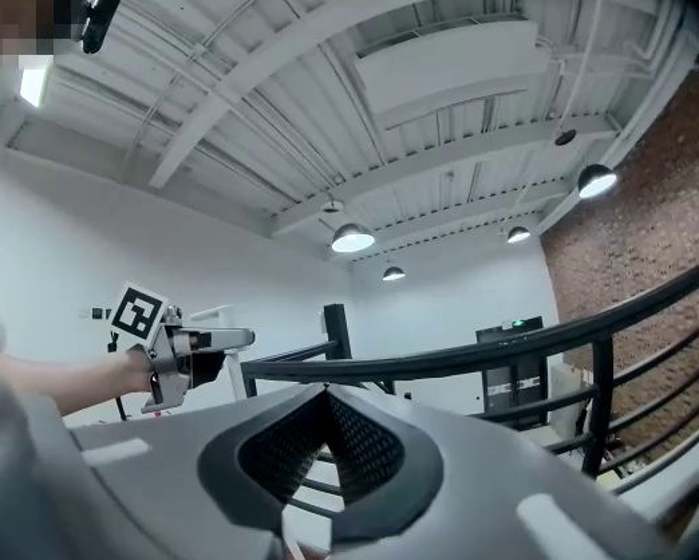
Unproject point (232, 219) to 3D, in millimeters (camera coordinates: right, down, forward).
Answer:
(-1630, -870, 2510)

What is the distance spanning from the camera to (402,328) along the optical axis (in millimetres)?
5618

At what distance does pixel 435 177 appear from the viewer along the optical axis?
291.5 centimetres

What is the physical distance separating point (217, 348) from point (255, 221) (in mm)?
3146

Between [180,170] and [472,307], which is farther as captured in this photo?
[472,307]

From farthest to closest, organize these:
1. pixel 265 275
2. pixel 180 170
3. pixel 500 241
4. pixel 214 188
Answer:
pixel 500 241 > pixel 265 275 > pixel 214 188 > pixel 180 170

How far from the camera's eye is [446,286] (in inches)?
209.22

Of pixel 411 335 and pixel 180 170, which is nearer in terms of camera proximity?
pixel 180 170

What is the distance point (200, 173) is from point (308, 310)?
2862 mm

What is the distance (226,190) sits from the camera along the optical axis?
2.346 m

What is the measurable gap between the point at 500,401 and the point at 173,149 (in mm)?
8047

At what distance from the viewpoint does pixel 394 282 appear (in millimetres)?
5862

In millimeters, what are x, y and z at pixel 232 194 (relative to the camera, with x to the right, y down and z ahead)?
(-1627, -1214, 2458)

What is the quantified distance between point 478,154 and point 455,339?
451.3cm

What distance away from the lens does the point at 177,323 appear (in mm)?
205

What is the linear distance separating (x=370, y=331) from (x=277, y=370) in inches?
210.75

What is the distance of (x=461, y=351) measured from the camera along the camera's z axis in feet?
1.798

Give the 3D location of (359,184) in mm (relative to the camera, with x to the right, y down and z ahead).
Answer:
(150, -1303, 2621)

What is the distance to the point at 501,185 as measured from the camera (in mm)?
3263

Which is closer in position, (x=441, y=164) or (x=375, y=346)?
(x=441, y=164)

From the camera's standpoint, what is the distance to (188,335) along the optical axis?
0.678ft

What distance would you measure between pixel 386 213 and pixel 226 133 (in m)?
2.999

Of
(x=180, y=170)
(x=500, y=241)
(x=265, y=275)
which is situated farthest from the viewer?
(x=500, y=241)
